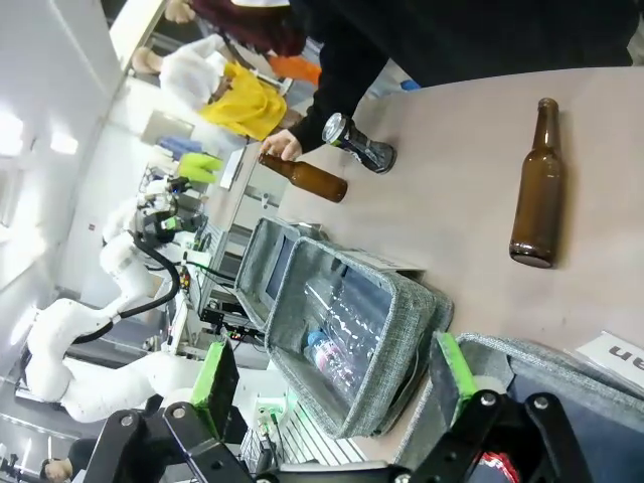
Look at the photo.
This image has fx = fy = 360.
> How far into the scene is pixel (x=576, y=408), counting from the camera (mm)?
257 mm, roughly.
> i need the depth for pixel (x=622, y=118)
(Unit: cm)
Pixel (x=622, y=118) sits about 28.5 cm away.
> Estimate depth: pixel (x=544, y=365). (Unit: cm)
It's about 23.5 cm away.
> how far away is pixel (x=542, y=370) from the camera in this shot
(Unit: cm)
29.7 cm, roughly.
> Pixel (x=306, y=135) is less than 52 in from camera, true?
Yes.
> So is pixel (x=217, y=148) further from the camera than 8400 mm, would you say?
No.
